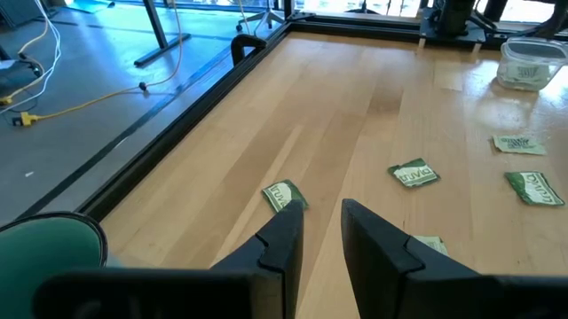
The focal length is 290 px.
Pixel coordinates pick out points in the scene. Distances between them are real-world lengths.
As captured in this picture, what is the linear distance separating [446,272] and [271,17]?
10.553 feet

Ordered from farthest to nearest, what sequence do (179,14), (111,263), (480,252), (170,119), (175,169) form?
(179,14) > (170,119) > (175,169) > (480,252) > (111,263)

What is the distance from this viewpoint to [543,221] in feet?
0.953

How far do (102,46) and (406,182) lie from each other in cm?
350.5

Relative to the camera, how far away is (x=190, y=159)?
1.273 feet

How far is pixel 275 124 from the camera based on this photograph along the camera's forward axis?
1.433ft

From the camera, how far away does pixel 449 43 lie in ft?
1.955

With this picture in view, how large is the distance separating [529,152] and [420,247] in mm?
411

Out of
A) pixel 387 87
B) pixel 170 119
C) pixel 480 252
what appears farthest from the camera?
pixel 170 119

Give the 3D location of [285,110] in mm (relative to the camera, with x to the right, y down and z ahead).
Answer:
(-2, -84, 465)

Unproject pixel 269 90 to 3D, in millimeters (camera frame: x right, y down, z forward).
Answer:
(-31, -128, 513)

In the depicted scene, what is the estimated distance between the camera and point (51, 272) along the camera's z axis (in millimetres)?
226

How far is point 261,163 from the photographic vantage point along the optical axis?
1.232ft

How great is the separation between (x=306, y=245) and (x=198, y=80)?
90.26 inches

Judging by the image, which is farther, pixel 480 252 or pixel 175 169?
pixel 175 169

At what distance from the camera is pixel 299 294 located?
248 millimetres

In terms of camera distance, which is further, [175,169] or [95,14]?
[95,14]

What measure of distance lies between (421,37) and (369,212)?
638 mm

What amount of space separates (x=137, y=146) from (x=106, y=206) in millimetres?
1572

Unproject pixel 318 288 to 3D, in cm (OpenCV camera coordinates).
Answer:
(2.8, 11.0, 25.1)

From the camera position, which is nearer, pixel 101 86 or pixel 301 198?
pixel 301 198

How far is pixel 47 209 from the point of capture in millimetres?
1394

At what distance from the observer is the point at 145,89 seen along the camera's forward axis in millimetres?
2232
